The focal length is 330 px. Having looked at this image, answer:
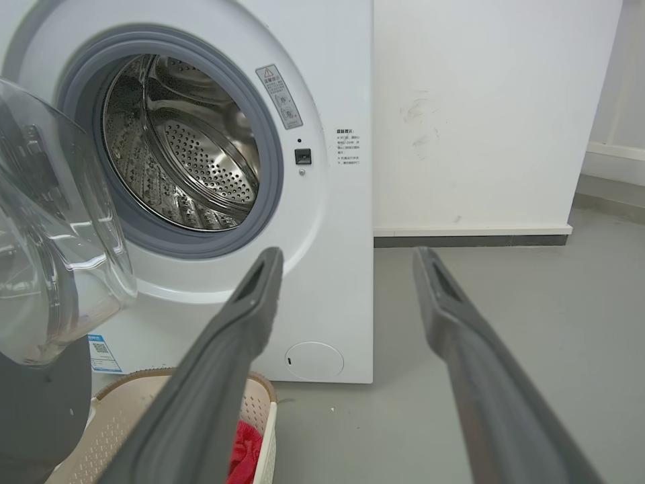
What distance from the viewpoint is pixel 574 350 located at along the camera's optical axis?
27.88 inches

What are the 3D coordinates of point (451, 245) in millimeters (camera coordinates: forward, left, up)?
(1119, -441, -13)

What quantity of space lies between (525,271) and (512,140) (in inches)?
15.57

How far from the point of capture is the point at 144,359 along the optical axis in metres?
0.694

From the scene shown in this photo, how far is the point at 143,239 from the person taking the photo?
576 millimetres

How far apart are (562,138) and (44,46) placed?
1.180 metres

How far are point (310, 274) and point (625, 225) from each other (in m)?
1.315

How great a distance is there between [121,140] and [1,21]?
32.2 cm

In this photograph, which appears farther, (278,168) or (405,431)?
(405,431)

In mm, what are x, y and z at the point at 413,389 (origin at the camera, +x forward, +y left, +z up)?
(671, -185, -303)

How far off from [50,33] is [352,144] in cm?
42.0

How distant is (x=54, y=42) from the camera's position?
0.438 meters

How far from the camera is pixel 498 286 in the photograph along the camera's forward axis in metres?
0.924

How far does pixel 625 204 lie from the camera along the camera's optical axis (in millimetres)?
1214

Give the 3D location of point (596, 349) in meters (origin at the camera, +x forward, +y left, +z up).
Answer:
(0.701, -0.616, -0.244)

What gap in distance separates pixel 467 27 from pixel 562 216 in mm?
661

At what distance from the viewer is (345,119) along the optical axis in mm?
417

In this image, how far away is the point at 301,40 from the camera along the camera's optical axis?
1.258ft

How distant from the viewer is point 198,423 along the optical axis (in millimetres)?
64

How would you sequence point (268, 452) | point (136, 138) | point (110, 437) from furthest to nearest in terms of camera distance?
point (136, 138)
point (110, 437)
point (268, 452)

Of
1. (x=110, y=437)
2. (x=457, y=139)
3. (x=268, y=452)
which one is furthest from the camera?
(x=457, y=139)

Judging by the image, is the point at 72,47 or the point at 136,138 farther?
the point at 136,138

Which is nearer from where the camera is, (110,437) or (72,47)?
(72,47)
